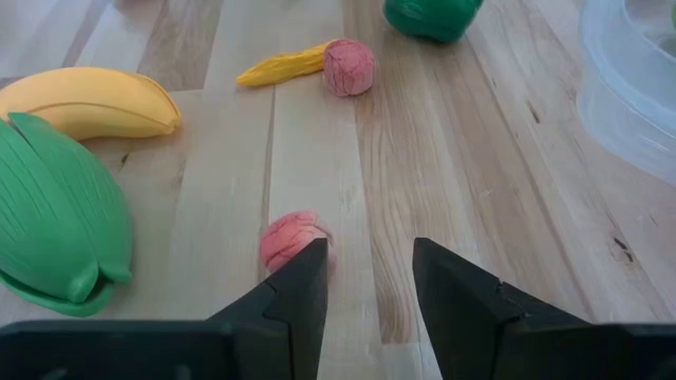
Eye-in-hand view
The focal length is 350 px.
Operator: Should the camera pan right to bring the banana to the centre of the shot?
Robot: No.
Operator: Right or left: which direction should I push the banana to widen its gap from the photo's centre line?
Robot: Left.
